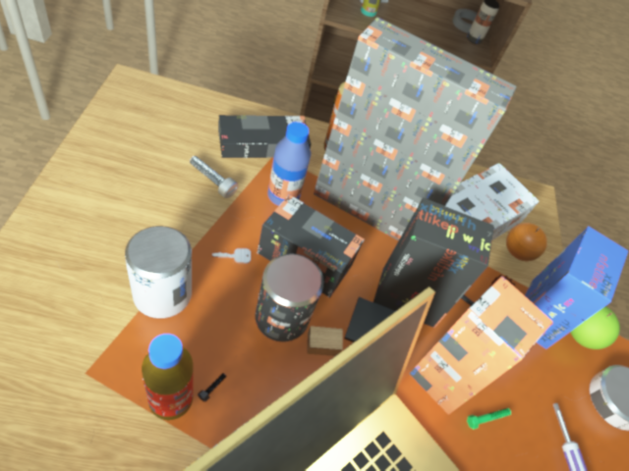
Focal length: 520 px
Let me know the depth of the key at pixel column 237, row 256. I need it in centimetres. 75.5
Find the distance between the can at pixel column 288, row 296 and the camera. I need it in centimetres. 61.2
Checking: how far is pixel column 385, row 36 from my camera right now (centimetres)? 62.3
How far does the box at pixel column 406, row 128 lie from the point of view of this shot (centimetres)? 67.1
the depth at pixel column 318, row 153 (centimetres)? 91.0
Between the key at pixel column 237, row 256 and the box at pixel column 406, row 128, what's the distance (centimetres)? 29.9
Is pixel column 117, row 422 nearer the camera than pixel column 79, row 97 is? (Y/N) Y.
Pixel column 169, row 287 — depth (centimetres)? 62.2
